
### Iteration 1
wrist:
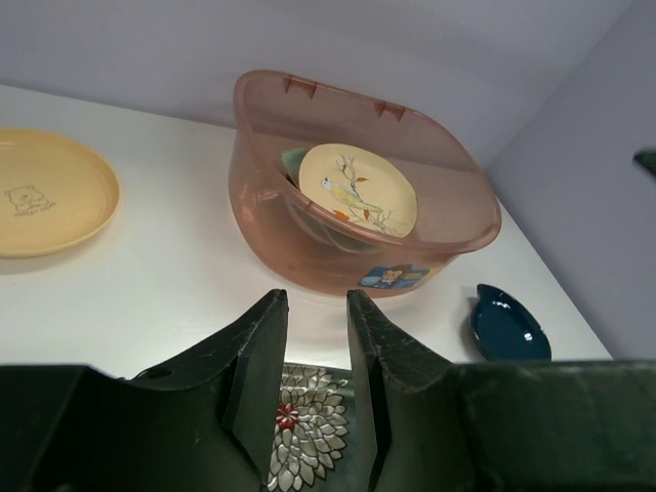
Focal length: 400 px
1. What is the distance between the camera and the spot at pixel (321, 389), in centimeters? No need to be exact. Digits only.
45
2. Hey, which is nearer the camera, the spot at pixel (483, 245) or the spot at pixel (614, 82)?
spot at pixel (483, 245)
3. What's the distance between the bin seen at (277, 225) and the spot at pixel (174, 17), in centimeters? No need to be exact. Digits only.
35

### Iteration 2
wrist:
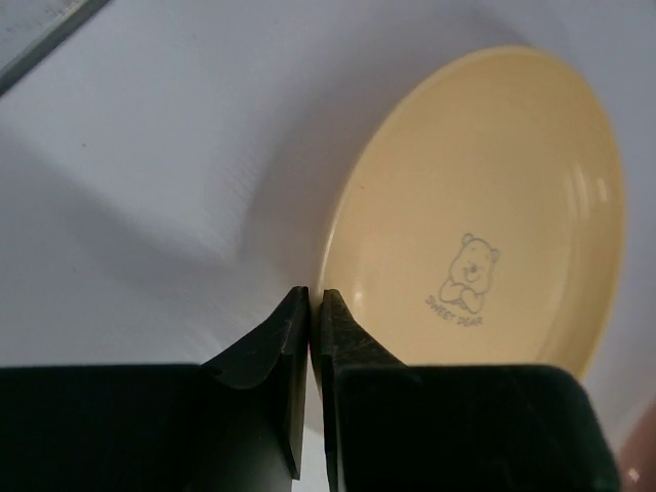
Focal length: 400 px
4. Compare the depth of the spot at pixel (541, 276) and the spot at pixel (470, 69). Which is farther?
spot at pixel (541, 276)
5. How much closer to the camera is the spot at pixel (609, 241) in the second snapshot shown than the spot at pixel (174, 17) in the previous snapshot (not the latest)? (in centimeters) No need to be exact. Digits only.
34

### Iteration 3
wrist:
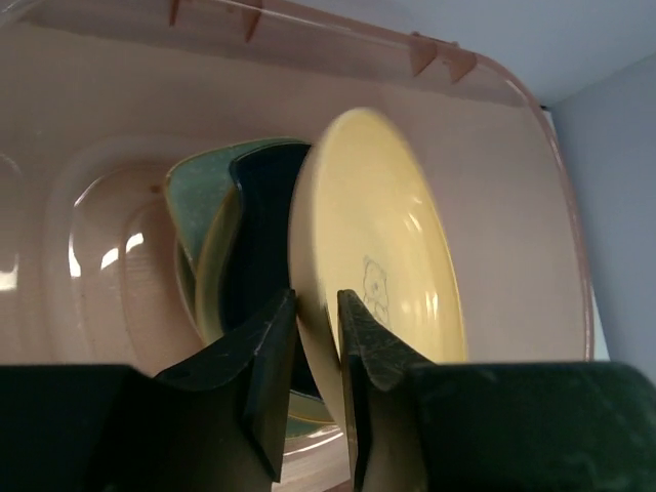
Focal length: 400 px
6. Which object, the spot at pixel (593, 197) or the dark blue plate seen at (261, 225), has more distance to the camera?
spot at pixel (593, 197)
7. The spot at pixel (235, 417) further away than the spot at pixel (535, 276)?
no
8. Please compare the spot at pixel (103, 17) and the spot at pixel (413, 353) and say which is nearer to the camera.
spot at pixel (413, 353)
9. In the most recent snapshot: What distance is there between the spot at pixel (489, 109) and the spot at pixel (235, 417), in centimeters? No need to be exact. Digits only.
35
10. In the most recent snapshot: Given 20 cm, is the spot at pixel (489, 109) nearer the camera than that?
no
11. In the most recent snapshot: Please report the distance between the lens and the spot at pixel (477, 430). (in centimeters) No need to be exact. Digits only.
3
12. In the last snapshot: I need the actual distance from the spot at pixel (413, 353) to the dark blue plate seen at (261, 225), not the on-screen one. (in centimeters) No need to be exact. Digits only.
17
